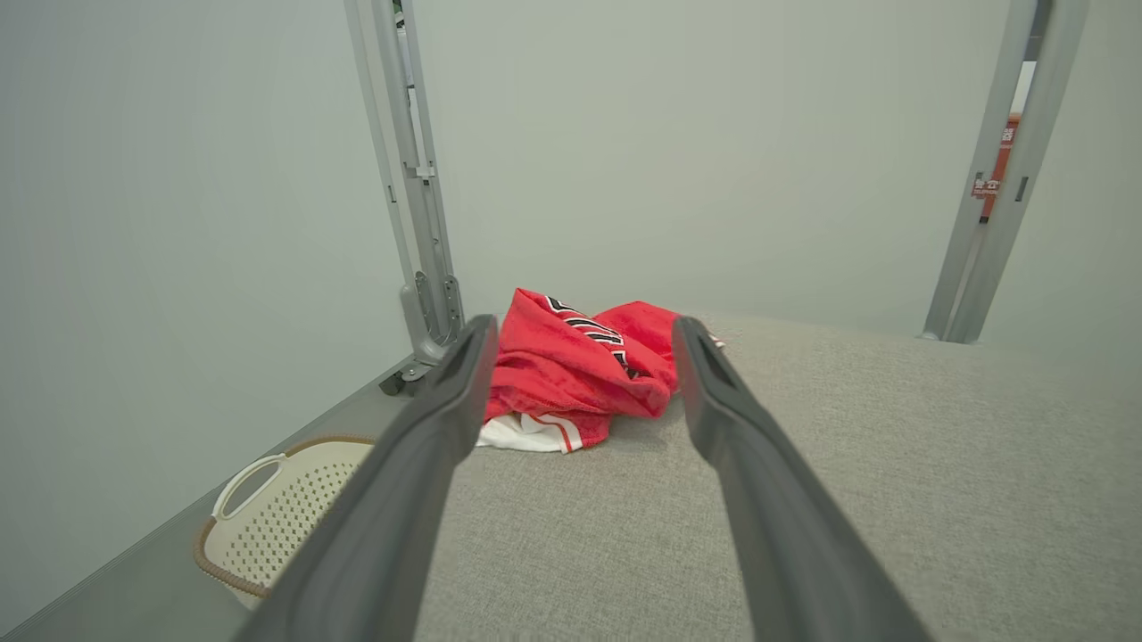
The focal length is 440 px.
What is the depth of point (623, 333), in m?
0.399
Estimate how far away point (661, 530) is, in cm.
26.5
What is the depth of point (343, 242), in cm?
83.0
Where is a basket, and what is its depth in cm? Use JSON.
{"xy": [286, 517], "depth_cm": 64.2}
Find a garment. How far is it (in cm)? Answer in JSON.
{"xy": [580, 369], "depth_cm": 32.4}
